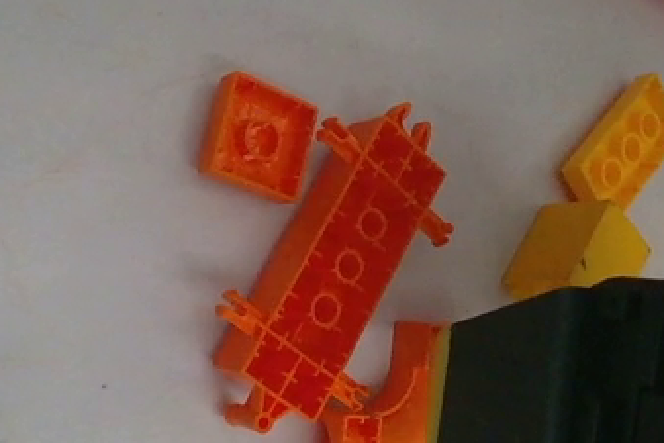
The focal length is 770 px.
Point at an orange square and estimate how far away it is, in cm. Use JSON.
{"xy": [259, 136], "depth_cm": 24.1}
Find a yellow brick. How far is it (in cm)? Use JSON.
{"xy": [578, 244], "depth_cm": 28.3}
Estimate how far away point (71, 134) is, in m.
0.221
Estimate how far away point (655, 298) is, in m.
0.166
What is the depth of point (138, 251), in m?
0.232
